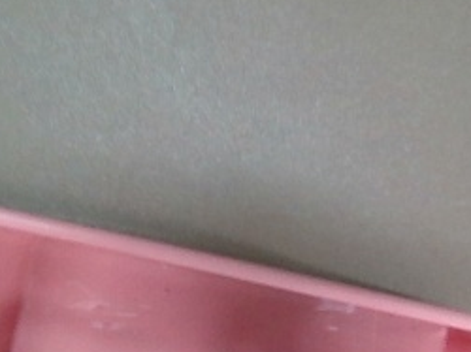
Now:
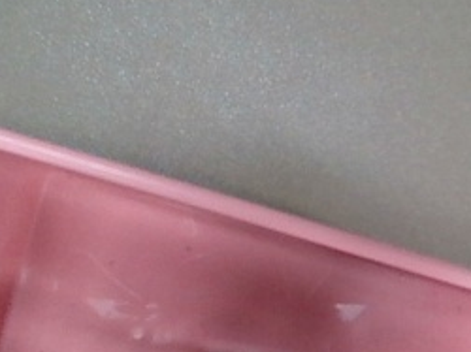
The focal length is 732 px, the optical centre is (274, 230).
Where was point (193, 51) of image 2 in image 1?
[161, 115]
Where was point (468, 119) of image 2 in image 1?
[408, 158]
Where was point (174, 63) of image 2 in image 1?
[145, 126]
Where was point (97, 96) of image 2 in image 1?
[78, 160]
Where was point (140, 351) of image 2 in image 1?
out of view
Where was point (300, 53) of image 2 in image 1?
[256, 110]
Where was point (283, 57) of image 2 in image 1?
[241, 115]
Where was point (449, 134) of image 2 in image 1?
[393, 173]
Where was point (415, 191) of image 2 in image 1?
[366, 224]
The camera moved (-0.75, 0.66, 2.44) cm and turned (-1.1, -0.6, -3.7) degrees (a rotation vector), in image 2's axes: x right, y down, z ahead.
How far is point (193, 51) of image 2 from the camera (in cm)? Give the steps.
Match in image 1: (161, 115)
Lens distortion: small
With the camera's turn undone = (161, 115) rotated by (1.1, 0.6, 3.7) degrees = (177, 94)
Disparity in y = 94 - 51 = 43 px
Pixels from centre = 94 - 230 = -136 px
Depth = (focal length * move down - pixels from centre * move ahead) / disparity = (732 * 0.66 - (-136) * 2.44) / 43 = (483.12 - (-331.84)) / 43 = 814.96 / 43 = 19.0 cm
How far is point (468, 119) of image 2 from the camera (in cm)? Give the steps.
Match in image 1: (408, 158)
Lens distortion: small
With the camera's turn undone = (408, 158) rotated by (1.1, 0.6, 3.7) degrees = (421, 153)
Disparity in x = 421 - 468 = -47 px
Pixels from centre = 421 - 274 = 147 px
Depth = (focal length * move right - pixels from centre * move ahead) / disparity = (732 * (-0.75) - 147 * 2.44) / (-47) = (-549 - 358.68) / (-47) = -907.68 / (-47) = 19.3 cm
